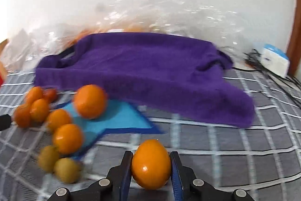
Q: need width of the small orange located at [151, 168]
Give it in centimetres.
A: 3
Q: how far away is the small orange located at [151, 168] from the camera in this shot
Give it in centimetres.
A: 9
